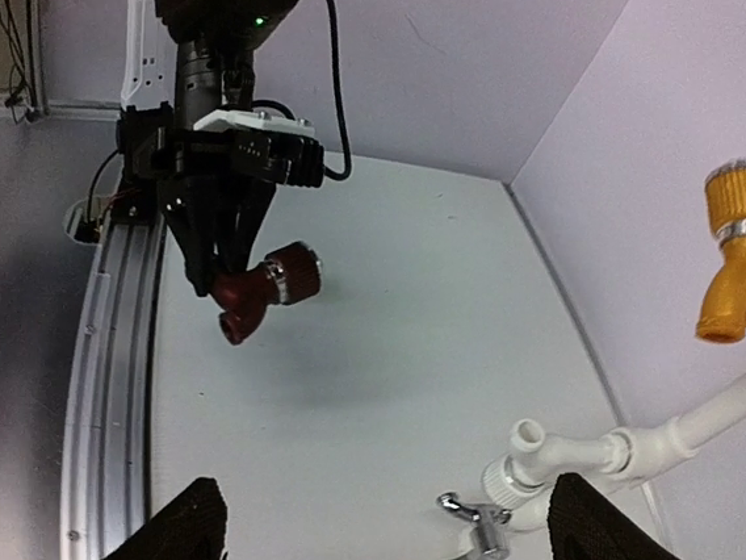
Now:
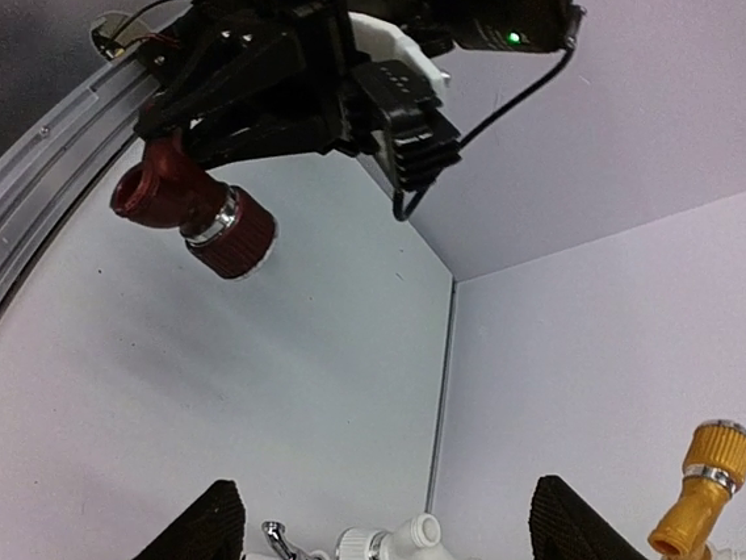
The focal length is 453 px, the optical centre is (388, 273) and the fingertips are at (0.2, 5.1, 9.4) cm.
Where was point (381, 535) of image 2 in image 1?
[510, 457]
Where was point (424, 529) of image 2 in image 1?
[524, 433]
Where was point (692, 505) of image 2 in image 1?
[728, 277]
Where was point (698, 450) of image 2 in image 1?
[713, 212]
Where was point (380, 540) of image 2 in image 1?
[511, 462]
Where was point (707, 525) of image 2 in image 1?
out of view
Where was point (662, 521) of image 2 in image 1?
[702, 312]
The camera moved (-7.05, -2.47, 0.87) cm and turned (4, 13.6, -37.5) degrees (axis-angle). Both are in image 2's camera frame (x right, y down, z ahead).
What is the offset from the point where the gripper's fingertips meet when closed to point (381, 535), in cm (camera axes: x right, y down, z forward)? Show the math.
Same point in image 1: (510, 457)
Lens distortion: noticeable, but triangulation still works here
Without the rotation = (510, 457) rotated by (-4, -13.6, 37.5) degrees = (259, 496)
Parallax in x = 259 - 381 = -122 px
Pixels from centre = 259 - 388 = -129 px
Depth = (focal length × move right - pixels from centre × move ahead) / parallax = (453 × (-7.05) - (-129) × 0.87) / (-122) = (-3193.65 - (-112.23)) / (-122) = -3081.42 / (-122) = 25.3 cm
Right of the camera ≈ -0.4 cm
Down from the camera ≈ 16.5 cm
Offset = (right, down, depth) - fingertips = (-0.4, 16.5, 25.3) - (0.2, 5.1, 9.4) = (-0.6, 11.4, 15.9) cm
Between the fingers? no
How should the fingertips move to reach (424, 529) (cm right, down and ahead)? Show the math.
Same point in image 1: (524, 433)
Lens distortion: noticeable, but triangulation still works here
Without the rotation = (524, 433) rotated by (-4, -13.6, 37.5) degrees = (286, 482)
Parallax in x = 286 - 424 = -138 px
Pixels from centre = 286 - 388 = -102 px
Depth = (focal length × move right - pixels from centre × move ahead) / parallax = (453 × (-7.05) - (-102) × 0.87) / (-138) = (-3193.65 - (-88.74)) / (-138) = -3104.91 / (-138) = 22.5 cm
Right of the camera ≈ 2.0 cm
Down from the camera ≈ 14.2 cm
Offset = (right, down, depth) - fingertips = (2.0, 14.2, 22.5) - (0.2, 5.1, 9.4) = (1.8, 9.1, 13.1) cm
Between the fingers? no
